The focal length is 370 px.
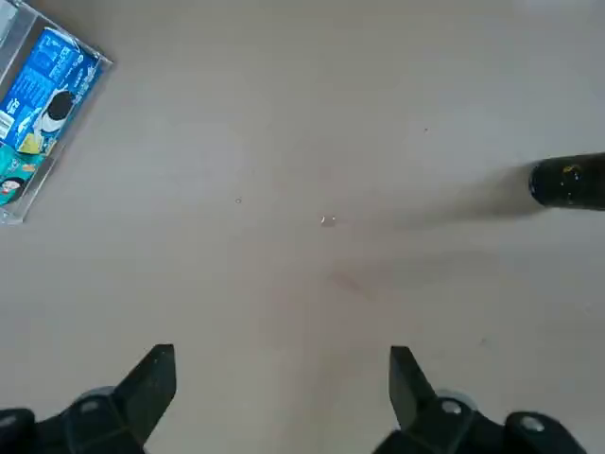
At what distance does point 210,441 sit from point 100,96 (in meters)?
0.630

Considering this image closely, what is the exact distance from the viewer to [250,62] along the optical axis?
1.954 ft

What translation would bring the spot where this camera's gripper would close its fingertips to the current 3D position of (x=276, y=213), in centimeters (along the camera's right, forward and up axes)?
(-3.9, 47.0, 8.3)

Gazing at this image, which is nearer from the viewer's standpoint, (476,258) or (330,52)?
(330,52)

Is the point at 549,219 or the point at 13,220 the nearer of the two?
the point at 13,220

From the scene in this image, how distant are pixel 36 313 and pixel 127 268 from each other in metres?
0.179

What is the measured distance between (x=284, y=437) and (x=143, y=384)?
0.653 meters

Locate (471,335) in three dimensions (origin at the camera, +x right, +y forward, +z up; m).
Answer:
(0.305, 0.666, -0.188)

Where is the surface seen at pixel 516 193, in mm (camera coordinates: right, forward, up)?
(373, 639, 68)

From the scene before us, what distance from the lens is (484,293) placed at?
65.8 centimetres

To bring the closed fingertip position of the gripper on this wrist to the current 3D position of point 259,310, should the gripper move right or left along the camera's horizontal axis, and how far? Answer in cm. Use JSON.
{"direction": "left", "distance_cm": 7.0}

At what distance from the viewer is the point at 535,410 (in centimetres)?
68.9

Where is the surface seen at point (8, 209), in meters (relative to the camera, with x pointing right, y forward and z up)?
(-0.487, 0.598, 0.037)

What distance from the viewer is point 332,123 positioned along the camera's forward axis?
612mm

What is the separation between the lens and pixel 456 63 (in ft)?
1.998

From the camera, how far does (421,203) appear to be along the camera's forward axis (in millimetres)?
635

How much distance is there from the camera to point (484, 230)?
64.5cm

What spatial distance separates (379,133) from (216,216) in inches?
12.12

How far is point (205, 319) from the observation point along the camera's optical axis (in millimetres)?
642

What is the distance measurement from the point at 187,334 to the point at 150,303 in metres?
0.084

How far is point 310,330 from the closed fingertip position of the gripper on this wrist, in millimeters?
512

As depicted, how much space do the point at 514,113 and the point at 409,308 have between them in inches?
15.04

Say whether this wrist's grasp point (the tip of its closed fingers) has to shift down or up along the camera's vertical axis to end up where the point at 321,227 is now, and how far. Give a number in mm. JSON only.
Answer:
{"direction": "up", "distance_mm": 59}

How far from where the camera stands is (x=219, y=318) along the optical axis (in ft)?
2.110

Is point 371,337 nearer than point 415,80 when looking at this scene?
No
